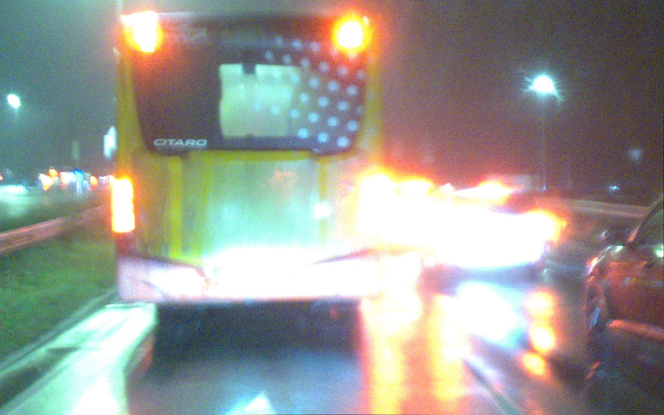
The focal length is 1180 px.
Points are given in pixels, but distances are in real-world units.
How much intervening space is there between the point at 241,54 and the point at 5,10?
636 centimetres

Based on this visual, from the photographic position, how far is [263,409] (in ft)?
35.1

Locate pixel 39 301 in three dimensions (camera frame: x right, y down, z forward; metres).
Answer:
(-3.33, 1.12, 13.63)

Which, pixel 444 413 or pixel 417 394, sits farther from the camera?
pixel 417 394

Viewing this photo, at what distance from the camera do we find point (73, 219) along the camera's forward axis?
22.1 meters

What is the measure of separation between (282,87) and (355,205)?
1252 mm

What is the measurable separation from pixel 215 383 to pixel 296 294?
1084mm

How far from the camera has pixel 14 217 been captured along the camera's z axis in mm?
18270

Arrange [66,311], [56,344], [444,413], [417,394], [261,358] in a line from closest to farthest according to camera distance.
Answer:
[444,413] < [417,394] < [261,358] < [56,344] < [66,311]

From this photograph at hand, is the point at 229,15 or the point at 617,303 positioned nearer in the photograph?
the point at 617,303

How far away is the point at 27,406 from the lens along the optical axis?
8.07 metres

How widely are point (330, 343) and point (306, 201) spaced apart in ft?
4.50

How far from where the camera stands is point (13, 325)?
467 inches

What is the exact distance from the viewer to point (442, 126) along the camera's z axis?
192 feet

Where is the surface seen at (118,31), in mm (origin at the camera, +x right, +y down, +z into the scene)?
(-1897, -1530, 10629)

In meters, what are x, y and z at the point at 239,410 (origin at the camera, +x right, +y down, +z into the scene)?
(-0.82, 1.86, 10.72)

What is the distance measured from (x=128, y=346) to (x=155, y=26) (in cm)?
298

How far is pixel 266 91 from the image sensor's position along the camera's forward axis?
35.2ft

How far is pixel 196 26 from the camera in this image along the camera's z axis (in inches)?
423

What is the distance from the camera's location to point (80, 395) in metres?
8.51

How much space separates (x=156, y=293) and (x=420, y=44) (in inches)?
1915

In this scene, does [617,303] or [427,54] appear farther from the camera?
[427,54]

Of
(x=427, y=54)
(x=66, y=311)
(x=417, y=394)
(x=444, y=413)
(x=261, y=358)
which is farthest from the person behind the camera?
(x=427, y=54)
